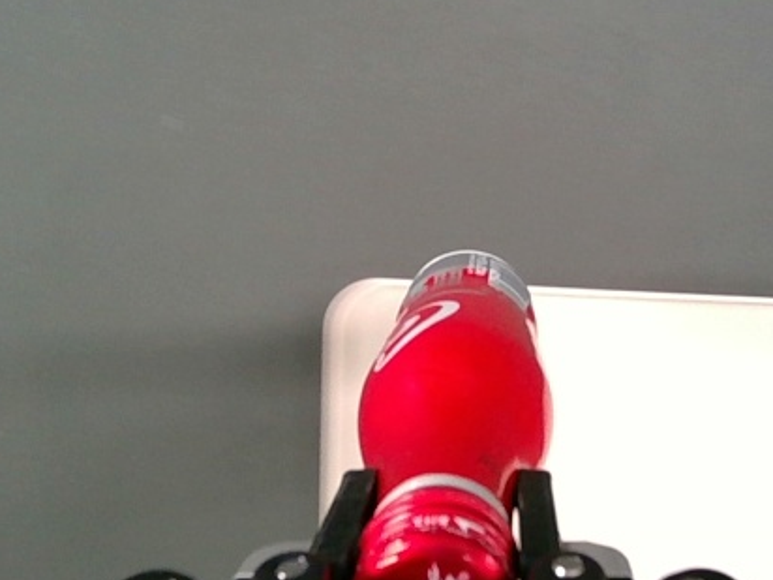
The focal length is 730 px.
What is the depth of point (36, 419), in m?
0.453
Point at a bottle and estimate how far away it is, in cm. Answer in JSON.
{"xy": [456, 393], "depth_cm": 16.1}
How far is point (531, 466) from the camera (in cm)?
16.0
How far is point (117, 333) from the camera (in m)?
0.448
